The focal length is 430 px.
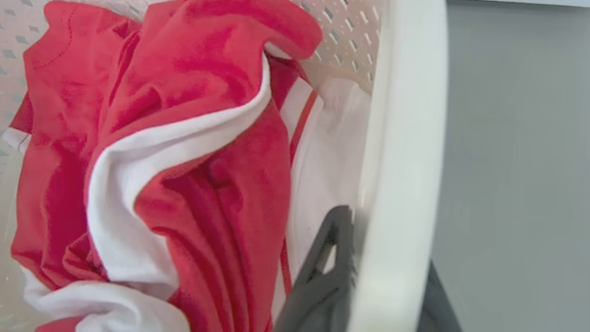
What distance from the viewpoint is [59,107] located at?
220 mm

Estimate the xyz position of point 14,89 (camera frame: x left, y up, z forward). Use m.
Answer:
(0.145, 0.040, 0.246)

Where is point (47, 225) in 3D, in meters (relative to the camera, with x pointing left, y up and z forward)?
(0.106, -0.026, 0.201)

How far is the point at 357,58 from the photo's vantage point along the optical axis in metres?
0.179

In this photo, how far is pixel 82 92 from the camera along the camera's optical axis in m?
0.213

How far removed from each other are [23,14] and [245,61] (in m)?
0.150

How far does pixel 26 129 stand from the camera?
0.243m

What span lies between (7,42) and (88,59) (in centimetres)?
5.8

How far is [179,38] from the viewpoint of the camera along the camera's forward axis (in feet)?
0.488

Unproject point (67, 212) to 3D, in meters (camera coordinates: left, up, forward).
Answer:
(0.100, -0.021, 0.205)

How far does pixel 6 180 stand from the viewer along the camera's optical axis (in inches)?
9.71

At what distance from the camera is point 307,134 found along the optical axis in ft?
0.596

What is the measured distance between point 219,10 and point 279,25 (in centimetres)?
2.2

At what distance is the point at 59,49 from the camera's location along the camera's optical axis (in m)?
0.223

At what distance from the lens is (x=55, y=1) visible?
22.4 cm
